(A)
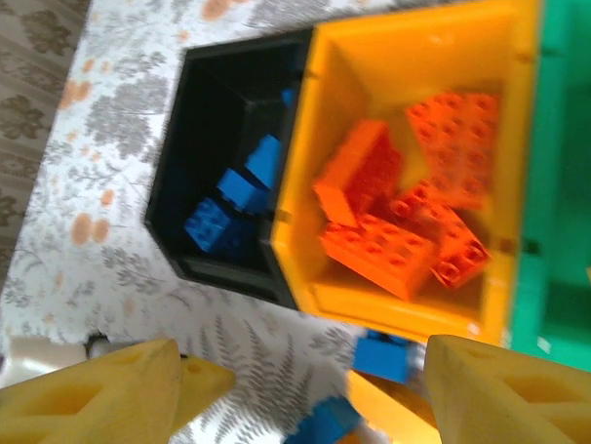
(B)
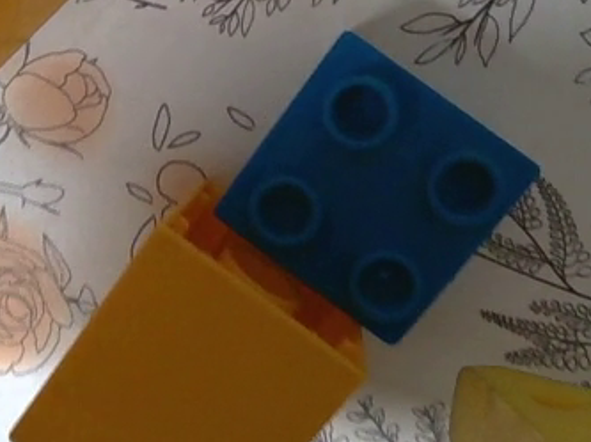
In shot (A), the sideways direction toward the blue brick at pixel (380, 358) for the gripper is right.
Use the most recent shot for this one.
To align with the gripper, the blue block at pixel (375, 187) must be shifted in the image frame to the left.
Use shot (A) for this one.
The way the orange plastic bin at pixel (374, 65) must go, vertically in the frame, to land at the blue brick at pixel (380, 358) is down.
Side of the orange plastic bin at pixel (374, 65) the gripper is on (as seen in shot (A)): left
